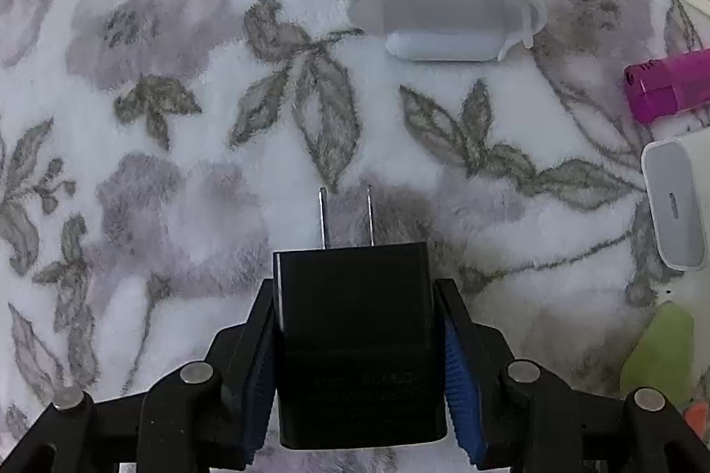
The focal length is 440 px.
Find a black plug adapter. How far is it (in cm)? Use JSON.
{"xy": [362, 369], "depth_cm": 9.4}
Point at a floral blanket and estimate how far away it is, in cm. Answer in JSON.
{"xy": [102, 78], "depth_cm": 14.0}
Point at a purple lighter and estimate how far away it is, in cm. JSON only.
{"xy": [696, 78], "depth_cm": 11.6}
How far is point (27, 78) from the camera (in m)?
0.144
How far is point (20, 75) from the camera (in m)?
0.145
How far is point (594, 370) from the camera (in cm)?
11.8
